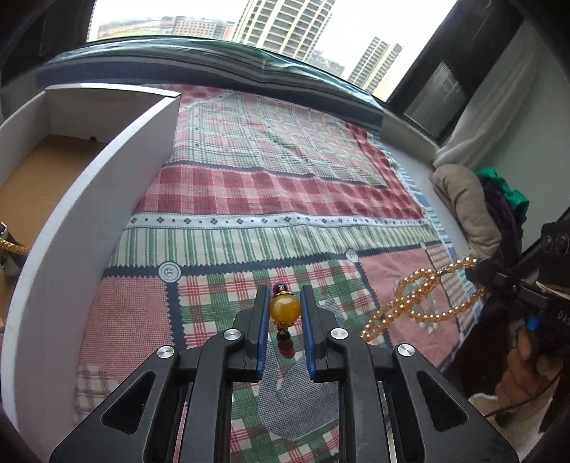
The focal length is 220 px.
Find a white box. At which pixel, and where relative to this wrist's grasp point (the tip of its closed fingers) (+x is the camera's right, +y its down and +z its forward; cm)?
(106, 199), offset (-15.3, -6.7, 1.4)

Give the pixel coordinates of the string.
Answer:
(413, 303)

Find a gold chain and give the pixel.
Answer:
(13, 245)

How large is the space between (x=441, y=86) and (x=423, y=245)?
102.9cm

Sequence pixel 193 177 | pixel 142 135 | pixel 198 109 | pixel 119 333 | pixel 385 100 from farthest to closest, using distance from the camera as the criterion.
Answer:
pixel 385 100 → pixel 198 109 → pixel 193 177 → pixel 142 135 → pixel 119 333

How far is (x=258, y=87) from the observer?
20.01 inches

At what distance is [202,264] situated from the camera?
0.221 meters

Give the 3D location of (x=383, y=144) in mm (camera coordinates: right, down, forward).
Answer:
(408, -371, 773)

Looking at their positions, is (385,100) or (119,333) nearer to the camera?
(119,333)

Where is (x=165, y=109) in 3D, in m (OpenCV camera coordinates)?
(-0.138, -0.148, 0.199)

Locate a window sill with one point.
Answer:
(249, 71)

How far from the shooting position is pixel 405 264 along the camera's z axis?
1.183ft

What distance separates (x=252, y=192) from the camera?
0.312 m

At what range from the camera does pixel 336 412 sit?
0.170m

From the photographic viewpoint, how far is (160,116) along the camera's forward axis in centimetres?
19.8

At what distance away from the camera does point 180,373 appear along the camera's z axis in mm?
66

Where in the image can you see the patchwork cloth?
[270, 185]

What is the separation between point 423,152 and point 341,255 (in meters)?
1.061

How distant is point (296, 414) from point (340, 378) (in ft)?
0.486

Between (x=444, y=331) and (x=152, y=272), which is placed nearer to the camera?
(x=152, y=272)

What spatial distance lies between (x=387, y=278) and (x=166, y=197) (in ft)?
1.099

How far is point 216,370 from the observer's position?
6.3 cm
